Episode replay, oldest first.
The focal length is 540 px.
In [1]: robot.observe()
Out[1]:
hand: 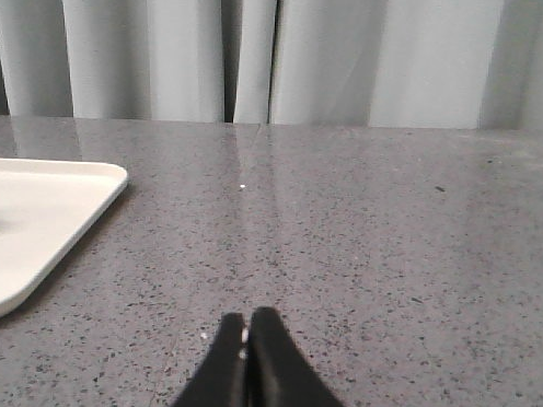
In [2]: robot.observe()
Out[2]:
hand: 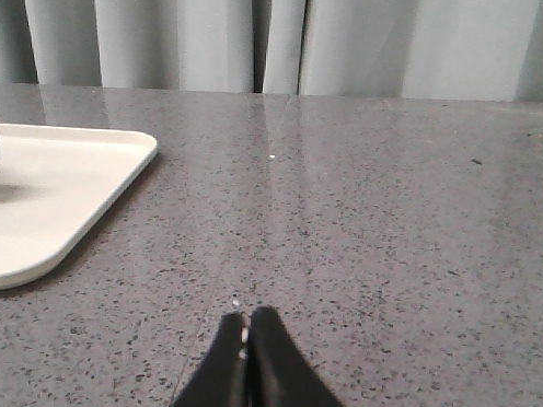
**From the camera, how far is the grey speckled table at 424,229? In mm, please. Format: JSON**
{"value_mm": 338}

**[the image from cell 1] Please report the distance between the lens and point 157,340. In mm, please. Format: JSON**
{"value_mm": 261}

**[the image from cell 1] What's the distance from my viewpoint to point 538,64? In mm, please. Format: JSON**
{"value_mm": 639}

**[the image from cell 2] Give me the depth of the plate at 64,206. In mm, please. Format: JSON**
{"value_mm": 351}

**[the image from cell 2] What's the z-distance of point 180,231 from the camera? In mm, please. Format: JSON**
{"value_mm": 330}

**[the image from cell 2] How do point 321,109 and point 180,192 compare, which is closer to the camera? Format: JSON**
{"value": "point 180,192"}

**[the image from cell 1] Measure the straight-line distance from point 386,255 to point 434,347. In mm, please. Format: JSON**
{"value_mm": 90}

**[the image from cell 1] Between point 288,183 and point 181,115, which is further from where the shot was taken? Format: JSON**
{"value": "point 181,115"}

